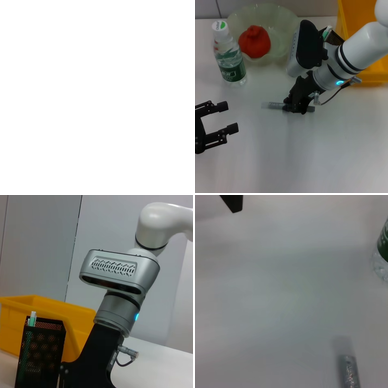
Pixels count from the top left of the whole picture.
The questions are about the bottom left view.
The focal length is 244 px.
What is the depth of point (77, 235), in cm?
97.0
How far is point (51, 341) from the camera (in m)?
0.411
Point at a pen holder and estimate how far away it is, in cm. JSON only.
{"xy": [40, 353], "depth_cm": 41.3}
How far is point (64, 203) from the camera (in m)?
0.847
